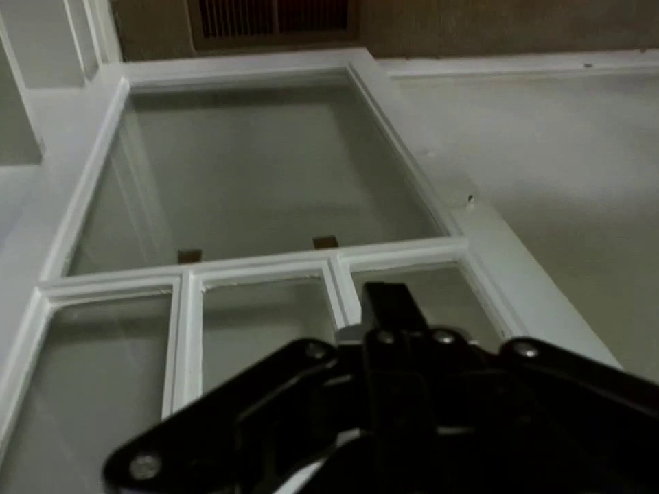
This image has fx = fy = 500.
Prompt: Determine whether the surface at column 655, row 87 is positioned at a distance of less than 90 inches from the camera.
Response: Yep.

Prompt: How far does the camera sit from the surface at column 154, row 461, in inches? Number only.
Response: 3.3

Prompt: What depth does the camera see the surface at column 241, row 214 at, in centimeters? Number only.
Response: 61.5

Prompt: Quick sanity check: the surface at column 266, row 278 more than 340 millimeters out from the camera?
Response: Yep.

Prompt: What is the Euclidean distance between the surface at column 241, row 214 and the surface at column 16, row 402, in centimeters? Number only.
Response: 32.4

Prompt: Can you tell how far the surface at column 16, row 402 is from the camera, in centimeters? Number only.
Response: 36.0

